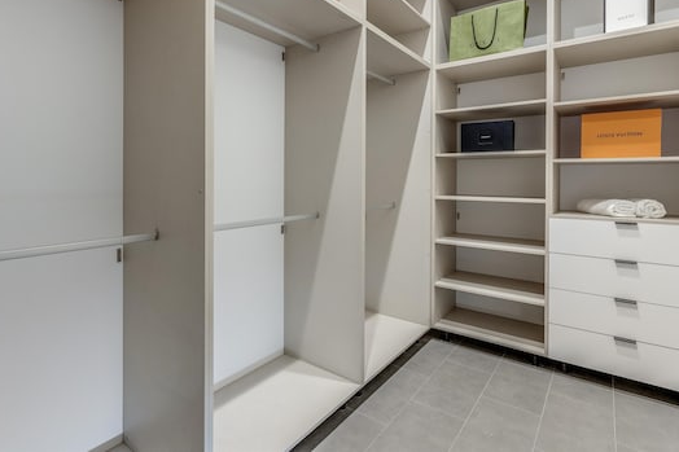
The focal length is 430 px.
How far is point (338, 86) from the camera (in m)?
1.987
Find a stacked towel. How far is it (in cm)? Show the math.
Location: (622, 207)
Edges: (578, 205), (666, 210)
Apparent span = √((666 - 578)² + (210 - 205)²) = 88 px
True span ≈ 41.3 cm
Distance from the camera = focal length × true span / apparent span = 430 × 41.3 / 88 = 201.8 cm
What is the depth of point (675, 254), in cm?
188.1
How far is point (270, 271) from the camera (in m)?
2.150
